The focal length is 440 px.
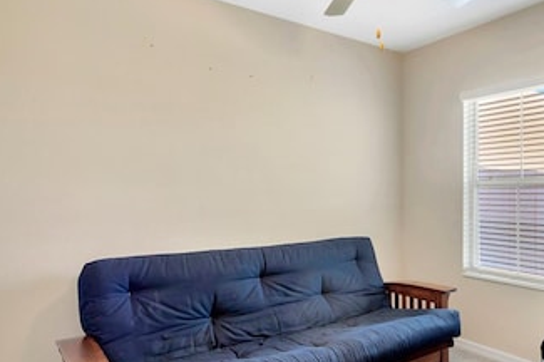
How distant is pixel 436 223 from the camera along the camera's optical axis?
3588 mm

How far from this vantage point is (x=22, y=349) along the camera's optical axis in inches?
105

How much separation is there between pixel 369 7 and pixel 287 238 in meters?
1.81

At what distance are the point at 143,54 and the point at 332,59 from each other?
1.45 metres

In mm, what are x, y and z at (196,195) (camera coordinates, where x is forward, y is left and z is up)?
(3116, 460, -98)

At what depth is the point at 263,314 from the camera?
285cm

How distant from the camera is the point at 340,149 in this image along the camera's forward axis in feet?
12.0

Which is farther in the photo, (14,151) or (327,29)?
(327,29)

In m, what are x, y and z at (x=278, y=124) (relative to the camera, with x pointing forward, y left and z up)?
(3.40, -0.09, 0.42)

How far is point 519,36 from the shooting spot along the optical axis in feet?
9.44

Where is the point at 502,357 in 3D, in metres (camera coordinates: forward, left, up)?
(2.94, -1.72, -1.32)

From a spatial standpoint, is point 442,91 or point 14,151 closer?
point 14,151

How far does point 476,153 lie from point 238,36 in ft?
6.64

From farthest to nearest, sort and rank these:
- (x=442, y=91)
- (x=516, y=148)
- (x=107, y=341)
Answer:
(x=442, y=91)
(x=516, y=148)
(x=107, y=341)

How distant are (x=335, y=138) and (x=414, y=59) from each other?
1100mm

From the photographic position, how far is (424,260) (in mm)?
3705

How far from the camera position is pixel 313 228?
139 inches

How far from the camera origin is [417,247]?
3778mm

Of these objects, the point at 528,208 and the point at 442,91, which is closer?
the point at 528,208

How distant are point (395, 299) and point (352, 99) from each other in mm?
1702

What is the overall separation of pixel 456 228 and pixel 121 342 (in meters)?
2.49

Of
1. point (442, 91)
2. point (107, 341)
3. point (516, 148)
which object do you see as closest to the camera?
point (107, 341)

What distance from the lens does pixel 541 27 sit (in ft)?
8.94
